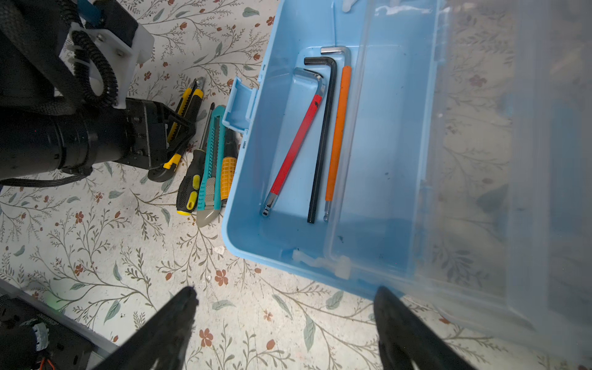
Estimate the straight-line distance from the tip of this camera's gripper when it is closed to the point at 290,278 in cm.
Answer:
14.7

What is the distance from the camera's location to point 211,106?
12.23 inches

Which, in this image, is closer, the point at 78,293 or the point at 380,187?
the point at 380,187

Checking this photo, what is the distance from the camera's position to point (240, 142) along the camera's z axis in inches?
11.34

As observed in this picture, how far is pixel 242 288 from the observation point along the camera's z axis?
243 millimetres

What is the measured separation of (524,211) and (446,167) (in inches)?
2.70

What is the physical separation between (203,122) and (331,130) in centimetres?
19.0

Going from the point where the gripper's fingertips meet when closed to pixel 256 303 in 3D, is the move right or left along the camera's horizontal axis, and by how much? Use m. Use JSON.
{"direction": "left", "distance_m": 0.033}

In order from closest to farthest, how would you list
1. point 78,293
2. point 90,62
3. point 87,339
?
point 90,62 → point 87,339 → point 78,293

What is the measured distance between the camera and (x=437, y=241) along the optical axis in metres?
0.202

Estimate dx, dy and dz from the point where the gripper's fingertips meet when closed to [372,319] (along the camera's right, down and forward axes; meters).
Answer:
(0.086, 0.076, 0.108)

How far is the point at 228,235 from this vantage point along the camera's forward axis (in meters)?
0.184

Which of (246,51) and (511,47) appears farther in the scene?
(246,51)

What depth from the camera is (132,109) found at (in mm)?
212

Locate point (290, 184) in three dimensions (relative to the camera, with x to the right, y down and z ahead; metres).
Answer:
(0.006, 0.005, 0.252)

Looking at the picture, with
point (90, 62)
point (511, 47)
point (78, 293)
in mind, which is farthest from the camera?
point (78, 293)

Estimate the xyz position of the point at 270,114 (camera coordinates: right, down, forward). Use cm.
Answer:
(-1.8, -7.0, 23.5)

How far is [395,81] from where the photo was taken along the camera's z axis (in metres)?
0.244

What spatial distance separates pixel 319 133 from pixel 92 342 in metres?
0.402

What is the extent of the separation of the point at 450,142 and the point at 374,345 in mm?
205

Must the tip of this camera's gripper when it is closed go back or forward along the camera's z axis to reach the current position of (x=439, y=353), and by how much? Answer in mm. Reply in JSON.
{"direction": "back", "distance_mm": 35}

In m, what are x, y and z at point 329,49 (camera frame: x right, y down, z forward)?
(0.057, -0.160, 0.269)

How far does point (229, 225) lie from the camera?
189 millimetres

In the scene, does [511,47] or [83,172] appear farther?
[511,47]

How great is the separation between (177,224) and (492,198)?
1.179 feet

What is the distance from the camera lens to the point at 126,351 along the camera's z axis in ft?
0.199

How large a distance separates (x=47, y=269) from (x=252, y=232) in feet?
1.227
